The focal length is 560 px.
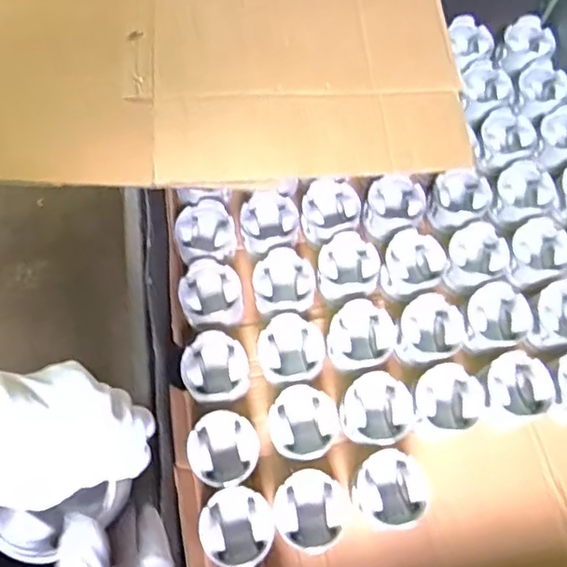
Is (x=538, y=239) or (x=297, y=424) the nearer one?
(x=297, y=424)

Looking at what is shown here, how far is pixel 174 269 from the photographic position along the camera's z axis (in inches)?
34.87

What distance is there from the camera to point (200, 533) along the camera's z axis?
27.04 inches

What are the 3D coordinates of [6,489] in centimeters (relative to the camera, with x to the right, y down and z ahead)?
(-16.9, 12.5, 34.1)

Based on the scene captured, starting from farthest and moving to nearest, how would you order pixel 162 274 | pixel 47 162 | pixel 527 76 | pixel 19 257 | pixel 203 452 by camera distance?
pixel 19 257
pixel 527 76
pixel 162 274
pixel 203 452
pixel 47 162

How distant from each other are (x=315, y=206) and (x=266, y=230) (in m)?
0.089

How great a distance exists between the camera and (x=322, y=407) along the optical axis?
766 mm

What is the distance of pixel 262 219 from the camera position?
91.1 centimetres

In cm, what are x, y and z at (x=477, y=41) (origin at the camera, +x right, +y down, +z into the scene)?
(36.0, -44.8, 103.2)

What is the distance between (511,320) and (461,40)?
54.7 centimetres

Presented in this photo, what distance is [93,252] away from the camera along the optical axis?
55.99 inches

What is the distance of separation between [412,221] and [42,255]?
96.1 cm

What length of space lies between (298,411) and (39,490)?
0.479 m

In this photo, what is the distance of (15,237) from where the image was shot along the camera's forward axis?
1.376 meters

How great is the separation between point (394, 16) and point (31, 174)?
1.790 ft

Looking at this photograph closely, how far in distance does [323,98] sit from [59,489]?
1.823ft

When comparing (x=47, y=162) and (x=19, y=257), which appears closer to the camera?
(x=47, y=162)

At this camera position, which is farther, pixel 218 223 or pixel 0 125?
pixel 218 223

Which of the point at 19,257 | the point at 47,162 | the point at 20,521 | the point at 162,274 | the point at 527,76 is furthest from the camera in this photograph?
the point at 19,257

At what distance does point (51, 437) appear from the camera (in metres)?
0.345

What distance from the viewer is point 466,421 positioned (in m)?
0.759

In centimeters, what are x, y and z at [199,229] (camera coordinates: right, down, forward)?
(-13.5, -8.6, 89.5)

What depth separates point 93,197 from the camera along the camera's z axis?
141.7 centimetres
